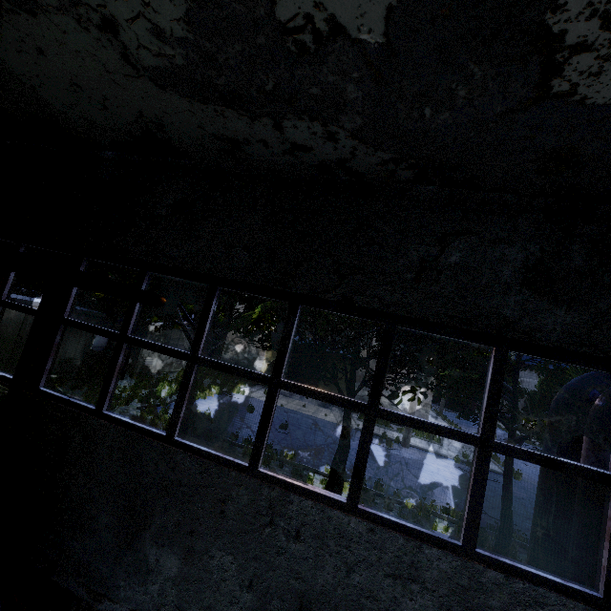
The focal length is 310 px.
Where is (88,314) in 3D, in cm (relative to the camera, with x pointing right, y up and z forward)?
(-1104, -46, 1553)

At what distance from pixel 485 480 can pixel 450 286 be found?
2258mm

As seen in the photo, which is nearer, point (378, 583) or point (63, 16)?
point (63, 16)

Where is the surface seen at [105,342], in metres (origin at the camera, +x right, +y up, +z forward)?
(-13.99, -2.57, 21.38)

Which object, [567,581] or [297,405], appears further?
[297,405]

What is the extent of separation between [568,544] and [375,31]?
23.0 feet

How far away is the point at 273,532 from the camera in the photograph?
149 inches

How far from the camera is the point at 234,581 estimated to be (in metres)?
3.79

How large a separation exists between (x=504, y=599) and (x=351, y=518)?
1682 mm

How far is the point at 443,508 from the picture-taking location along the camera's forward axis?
34.7ft

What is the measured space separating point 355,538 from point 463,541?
1.19 meters

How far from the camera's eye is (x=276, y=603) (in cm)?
364

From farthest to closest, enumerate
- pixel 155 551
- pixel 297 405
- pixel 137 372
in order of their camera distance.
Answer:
pixel 297 405, pixel 137 372, pixel 155 551

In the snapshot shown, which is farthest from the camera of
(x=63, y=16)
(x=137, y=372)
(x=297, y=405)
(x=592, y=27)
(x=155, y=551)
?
(x=297, y=405)

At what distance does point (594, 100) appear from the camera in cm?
247

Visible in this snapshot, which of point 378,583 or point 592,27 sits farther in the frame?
point 378,583

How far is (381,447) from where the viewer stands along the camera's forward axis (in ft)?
55.9

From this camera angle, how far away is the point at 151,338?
20.2m

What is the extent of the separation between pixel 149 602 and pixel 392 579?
315 cm

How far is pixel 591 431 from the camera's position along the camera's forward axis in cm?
417

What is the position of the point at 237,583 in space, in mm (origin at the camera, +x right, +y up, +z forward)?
(-843, -3437, 3773)

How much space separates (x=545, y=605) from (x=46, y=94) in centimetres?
860

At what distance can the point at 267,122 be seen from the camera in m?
3.69
